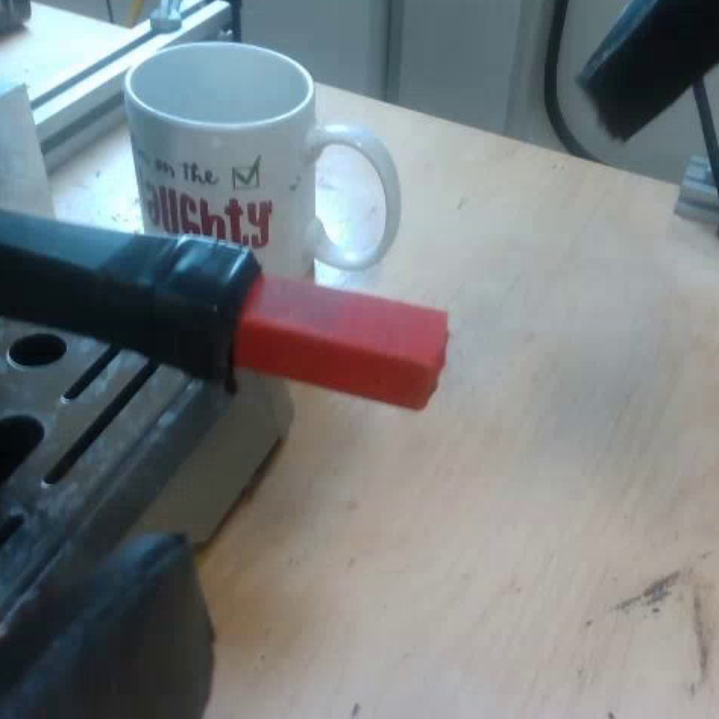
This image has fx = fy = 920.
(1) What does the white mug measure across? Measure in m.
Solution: 0.112 metres
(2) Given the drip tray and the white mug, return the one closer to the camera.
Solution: The drip tray
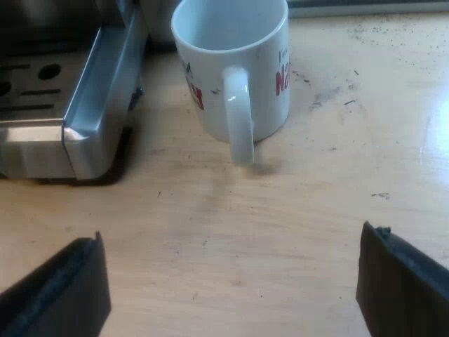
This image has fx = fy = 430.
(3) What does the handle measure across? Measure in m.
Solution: 0.015 metres
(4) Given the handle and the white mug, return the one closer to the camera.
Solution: The handle
